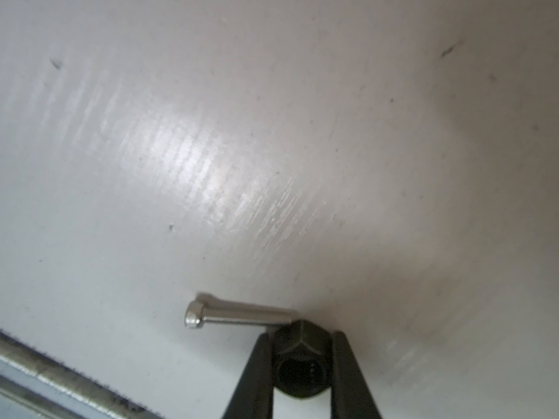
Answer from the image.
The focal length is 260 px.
The white table at (x=201, y=151) is how far from the black nut at (x=299, y=362)? Between the black nut at (x=299, y=362) and the white table at (x=201, y=151), the distance is 7 centimetres.
Report the depth value at the black nut at (x=299, y=362). The black nut at (x=299, y=362) is at a depth of 10 centimetres.
For my depth test, please say which of the point at (x=91, y=418) and the point at (x=454, y=82) is the farther object. Given the point at (x=91, y=418) and the point at (x=454, y=82), the farther one from the lens is the point at (x=91, y=418).
